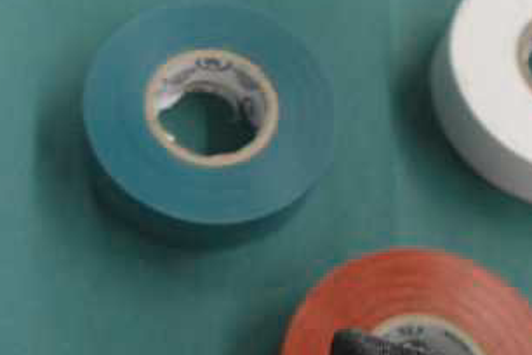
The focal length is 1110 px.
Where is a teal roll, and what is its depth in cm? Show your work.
Position in the image: (218, 49)
Edge pixels: (86, 123), (332, 123)
Size in pixels = 332 − 86 = 246 px
True size ≈ 6.7 cm
Depth = focal length × true size ÷ size in pixels = 1110 × 6.7 ÷ 246 = 30.2 cm
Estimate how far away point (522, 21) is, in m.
0.319
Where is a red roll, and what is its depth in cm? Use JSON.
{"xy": [435, 301], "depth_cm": 28.5}
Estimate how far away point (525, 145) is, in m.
0.304
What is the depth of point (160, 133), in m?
0.297
